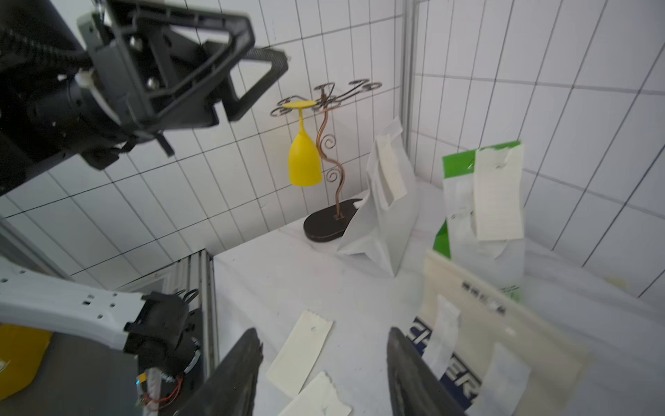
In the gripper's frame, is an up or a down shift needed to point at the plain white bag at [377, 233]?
down

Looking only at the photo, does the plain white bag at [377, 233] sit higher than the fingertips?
yes

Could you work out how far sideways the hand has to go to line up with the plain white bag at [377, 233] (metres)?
0.112 m right

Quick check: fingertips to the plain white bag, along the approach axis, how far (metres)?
about 0.355 m

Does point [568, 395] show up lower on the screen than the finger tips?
yes

